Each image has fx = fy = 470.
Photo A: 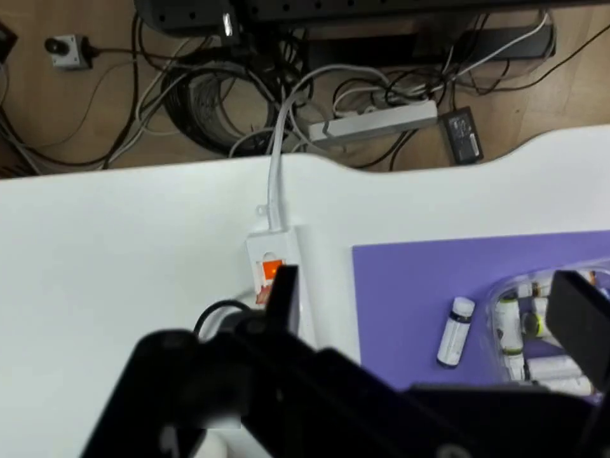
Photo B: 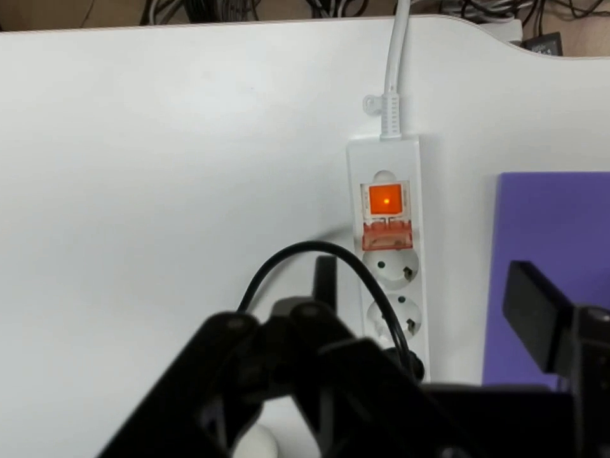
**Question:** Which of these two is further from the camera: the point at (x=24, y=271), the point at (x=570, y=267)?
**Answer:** The point at (x=24, y=271).

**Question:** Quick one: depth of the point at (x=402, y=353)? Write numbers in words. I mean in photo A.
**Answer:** Twenty-one inches.

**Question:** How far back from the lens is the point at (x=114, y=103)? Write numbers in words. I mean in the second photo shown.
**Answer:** Fourteen inches.

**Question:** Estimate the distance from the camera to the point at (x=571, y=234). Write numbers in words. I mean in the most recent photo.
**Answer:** Thirteen inches.

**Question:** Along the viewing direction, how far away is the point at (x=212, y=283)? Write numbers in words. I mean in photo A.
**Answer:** Twenty-two inches.

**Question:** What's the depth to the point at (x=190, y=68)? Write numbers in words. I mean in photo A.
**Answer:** Forty-eight inches.

